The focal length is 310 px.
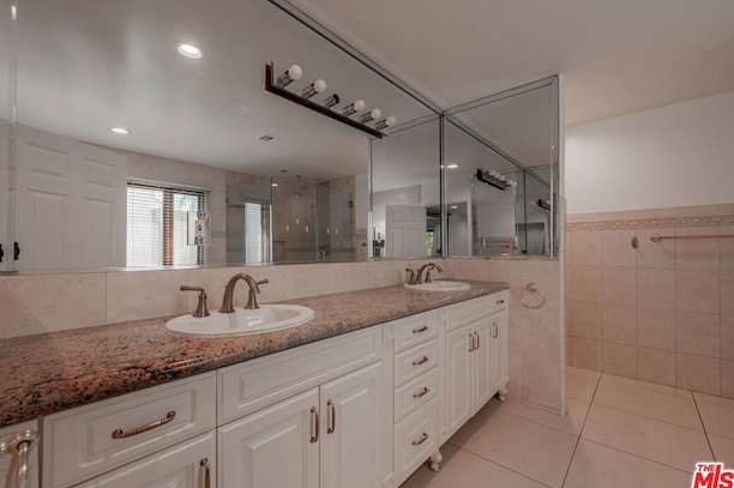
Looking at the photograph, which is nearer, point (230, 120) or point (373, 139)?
point (230, 120)

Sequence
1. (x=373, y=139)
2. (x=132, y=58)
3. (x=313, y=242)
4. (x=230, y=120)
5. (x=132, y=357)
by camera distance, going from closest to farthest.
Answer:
(x=132, y=357) < (x=132, y=58) < (x=230, y=120) < (x=313, y=242) < (x=373, y=139)

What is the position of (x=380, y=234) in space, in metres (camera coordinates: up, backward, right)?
(0.07, -2.24, 0.10)

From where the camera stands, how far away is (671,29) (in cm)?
176

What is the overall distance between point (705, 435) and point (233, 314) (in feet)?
9.12

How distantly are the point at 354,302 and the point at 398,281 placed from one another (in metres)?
0.84

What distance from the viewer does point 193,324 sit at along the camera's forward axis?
1084mm

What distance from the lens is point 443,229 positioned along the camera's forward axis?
9.00 ft

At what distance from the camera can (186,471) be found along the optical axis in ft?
2.38

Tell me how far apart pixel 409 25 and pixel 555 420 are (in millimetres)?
2592

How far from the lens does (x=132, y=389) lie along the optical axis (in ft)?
2.10

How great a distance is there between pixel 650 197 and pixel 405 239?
214cm

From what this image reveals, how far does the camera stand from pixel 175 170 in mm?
1223

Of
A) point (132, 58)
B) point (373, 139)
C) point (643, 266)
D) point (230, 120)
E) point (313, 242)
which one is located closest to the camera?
point (132, 58)

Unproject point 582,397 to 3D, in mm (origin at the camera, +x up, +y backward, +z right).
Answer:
(-1173, -2384, 1642)

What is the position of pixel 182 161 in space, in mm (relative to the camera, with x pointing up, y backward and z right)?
(329, -1248, -732)

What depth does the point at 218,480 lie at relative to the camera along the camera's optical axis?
30.4 inches

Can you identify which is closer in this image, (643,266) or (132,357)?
(132,357)

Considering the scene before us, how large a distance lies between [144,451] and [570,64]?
283 centimetres

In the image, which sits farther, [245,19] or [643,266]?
[643,266]

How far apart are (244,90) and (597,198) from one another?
10.1 feet

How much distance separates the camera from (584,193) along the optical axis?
297cm

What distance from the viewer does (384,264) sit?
219 centimetres
